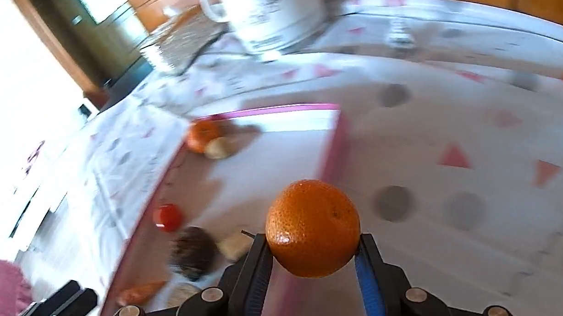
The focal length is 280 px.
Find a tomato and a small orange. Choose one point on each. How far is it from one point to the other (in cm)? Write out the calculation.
Tomato: at (167, 217), depth ≈ 24.5 cm
Small orange: at (312, 223), depth ≈ 10.3 cm
Difference in the image plane ≈ 14.4 cm
Depth difference = 24.5 − 10.3 = 14.2 cm
Distance = √(difference in the image plane² + depth difference²) = √(14.4² + 14.2²) = 20.2 cm
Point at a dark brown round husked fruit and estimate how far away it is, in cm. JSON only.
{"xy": [193, 248], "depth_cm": 20.5}
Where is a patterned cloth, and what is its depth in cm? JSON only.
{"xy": [514, 166], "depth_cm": 18.1}
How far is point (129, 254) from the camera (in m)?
0.232
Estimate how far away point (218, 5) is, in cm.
44.5
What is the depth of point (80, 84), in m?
1.751
